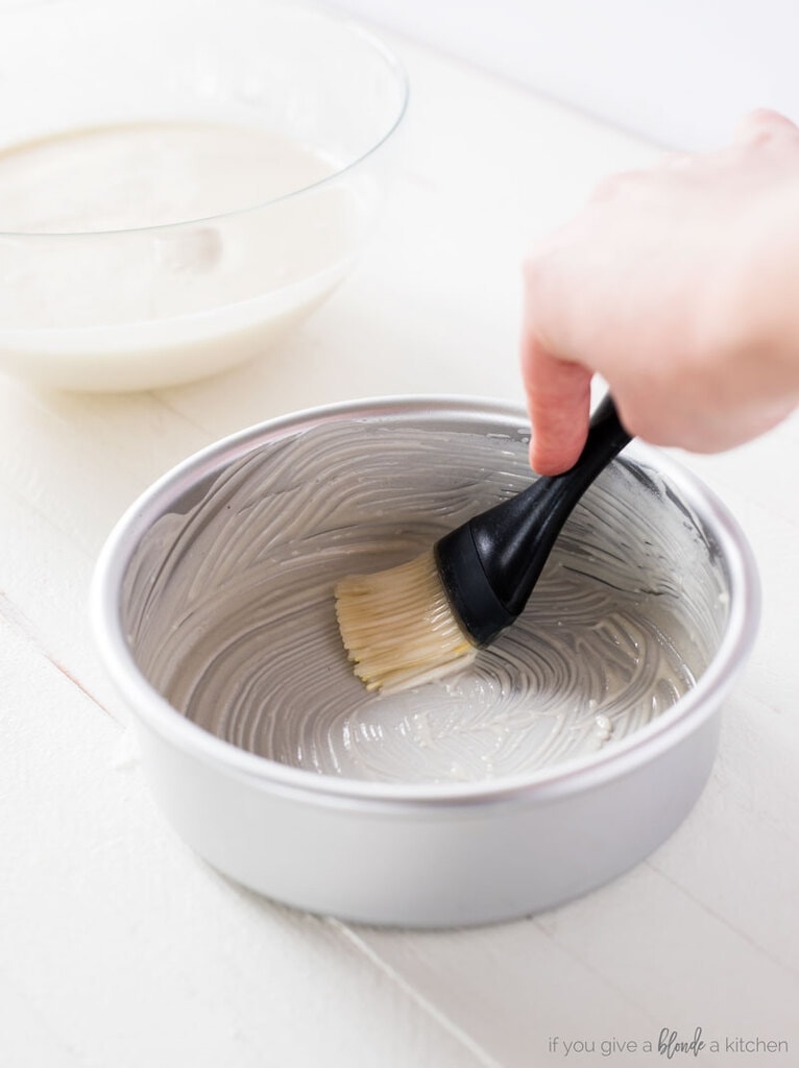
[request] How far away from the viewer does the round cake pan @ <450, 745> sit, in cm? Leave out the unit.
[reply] 45.0
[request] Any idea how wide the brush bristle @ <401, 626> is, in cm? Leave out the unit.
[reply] 3.4
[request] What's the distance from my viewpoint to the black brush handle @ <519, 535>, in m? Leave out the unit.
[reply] 0.461
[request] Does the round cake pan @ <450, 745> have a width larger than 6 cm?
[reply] Yes.
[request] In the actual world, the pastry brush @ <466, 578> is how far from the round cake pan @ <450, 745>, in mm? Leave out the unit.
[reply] 43
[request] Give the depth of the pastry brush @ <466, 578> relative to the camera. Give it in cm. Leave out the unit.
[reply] 46.8
